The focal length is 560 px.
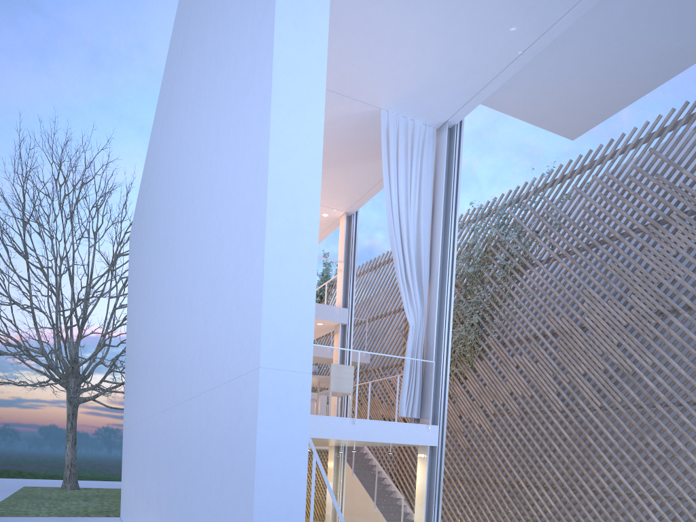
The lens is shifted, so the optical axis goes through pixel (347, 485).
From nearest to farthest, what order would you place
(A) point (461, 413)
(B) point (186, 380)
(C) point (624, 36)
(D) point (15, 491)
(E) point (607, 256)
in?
1. (B) point (186, 380)
2. (C) point (624, 36)
3. (E) point (607, 256)
4. (A) point (461, 413)
5. (D) point (15, 491)

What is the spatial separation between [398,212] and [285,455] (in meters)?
3.19

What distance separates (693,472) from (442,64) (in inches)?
138

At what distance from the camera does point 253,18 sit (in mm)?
2095

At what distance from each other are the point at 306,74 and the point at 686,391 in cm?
390

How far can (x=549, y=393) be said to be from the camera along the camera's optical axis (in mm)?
5625

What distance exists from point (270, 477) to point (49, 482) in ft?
54.8

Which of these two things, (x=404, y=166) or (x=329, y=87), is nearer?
(x=329, y=87)

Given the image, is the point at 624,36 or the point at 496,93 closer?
the point at 624,36

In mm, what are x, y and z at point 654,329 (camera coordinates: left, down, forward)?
(-2589, -1315, 4717)

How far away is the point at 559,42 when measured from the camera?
3.75 m

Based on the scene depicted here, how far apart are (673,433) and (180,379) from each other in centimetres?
387

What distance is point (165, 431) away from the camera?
4101 mm

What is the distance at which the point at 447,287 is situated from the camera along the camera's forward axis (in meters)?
4.42

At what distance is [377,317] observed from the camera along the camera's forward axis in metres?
8.45

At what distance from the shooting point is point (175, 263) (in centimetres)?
388

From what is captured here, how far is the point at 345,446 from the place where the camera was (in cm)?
597

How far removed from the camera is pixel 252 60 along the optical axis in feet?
6.88

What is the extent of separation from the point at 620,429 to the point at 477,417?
1596mm

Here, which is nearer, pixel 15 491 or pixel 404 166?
pixel 404 166

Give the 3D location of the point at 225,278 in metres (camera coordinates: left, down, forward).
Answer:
(0.53, -0.90, 2.42)

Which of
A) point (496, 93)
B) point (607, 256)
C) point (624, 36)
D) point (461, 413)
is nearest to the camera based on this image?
point (624, 36)

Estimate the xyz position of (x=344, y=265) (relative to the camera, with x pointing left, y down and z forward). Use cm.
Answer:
(4, -241, 610)
